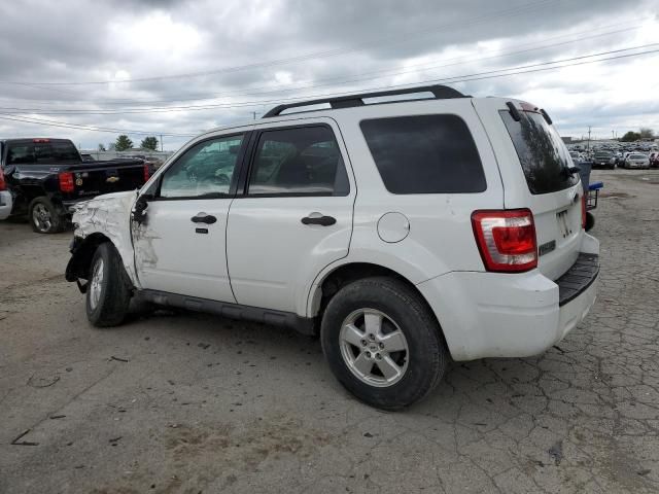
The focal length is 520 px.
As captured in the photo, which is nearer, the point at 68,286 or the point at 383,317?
the point at 383,317

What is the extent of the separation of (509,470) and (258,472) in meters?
1.25

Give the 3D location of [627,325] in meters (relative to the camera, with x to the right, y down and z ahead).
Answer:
(2.61, 0.69, 4.58)

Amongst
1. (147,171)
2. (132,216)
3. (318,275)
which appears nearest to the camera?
(318,275)

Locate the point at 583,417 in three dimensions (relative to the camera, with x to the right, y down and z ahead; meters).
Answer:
(1.50, 1.01, 3.09)

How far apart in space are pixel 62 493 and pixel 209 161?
95.3 inches

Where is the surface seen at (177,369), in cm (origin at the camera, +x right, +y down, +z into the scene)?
(-112, 91, 387)

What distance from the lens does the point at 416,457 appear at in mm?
2719

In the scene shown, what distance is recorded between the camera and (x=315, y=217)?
10.7 feet

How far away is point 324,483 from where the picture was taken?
8.30ft

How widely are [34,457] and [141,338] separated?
1.80 m

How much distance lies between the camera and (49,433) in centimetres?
300

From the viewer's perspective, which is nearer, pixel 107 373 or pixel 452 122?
pixel 452 122

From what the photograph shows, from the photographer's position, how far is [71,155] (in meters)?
12.0

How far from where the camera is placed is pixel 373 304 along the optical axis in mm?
3033

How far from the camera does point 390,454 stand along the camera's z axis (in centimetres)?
275

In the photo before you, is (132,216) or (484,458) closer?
(484,458)

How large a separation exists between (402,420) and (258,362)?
4.32ft

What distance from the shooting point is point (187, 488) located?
2.51 m

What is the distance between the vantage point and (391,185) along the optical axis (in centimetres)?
304

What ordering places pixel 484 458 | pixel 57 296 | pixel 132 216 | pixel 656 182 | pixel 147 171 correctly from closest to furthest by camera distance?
1. pixel 484 458
2. pixel 132 216
3. pixel 57 296
4. pixel 147 171
5. pixel 656 182

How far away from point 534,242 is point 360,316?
1.09 m

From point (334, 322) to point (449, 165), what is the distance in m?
1.17
